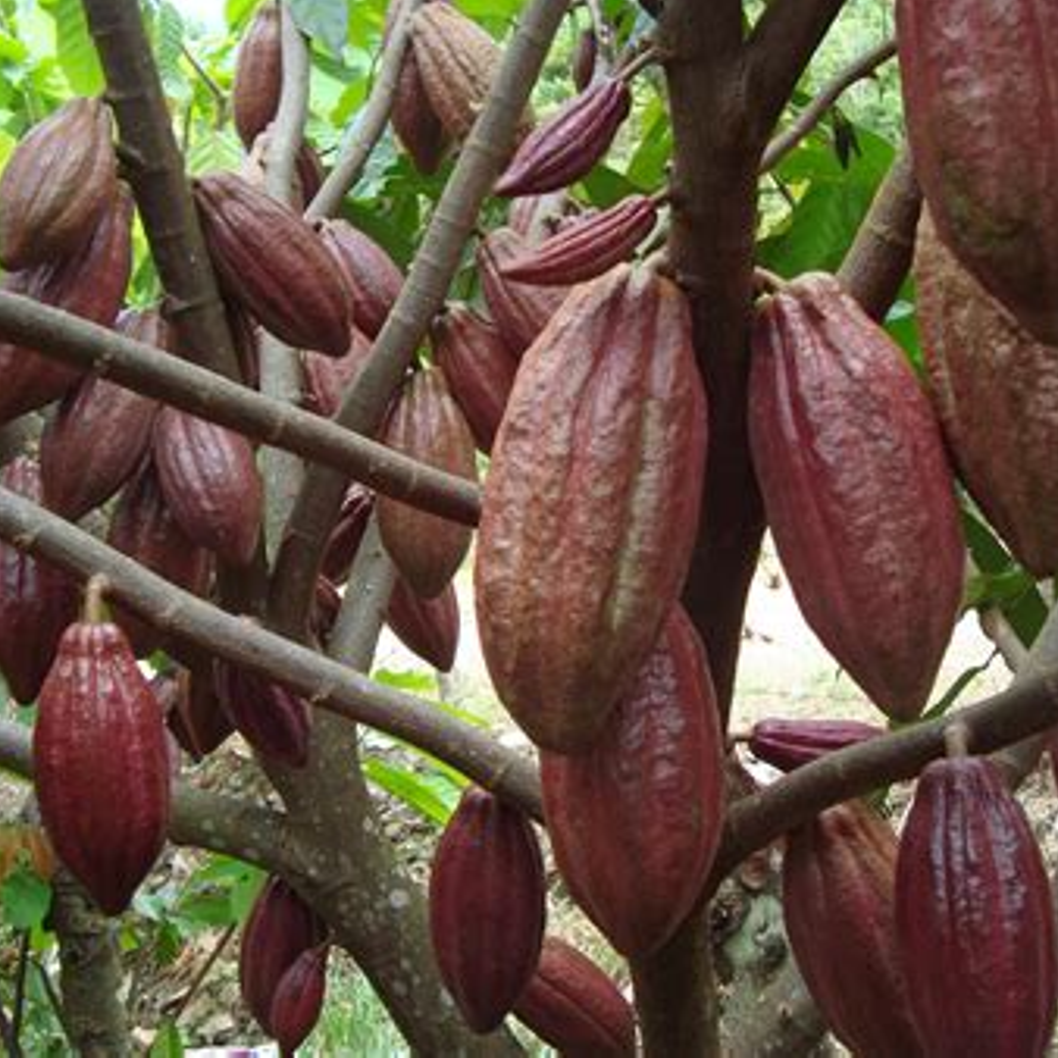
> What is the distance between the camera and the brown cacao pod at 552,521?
109.3 cm, roughly.
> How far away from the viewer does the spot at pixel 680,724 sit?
Approximately 116.4 cm.
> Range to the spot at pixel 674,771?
Close to 116.3 cm.
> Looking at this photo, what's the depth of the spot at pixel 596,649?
The depth is 108.0 cm.
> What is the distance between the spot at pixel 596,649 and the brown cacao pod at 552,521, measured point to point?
Straight line: 5.5 cm.
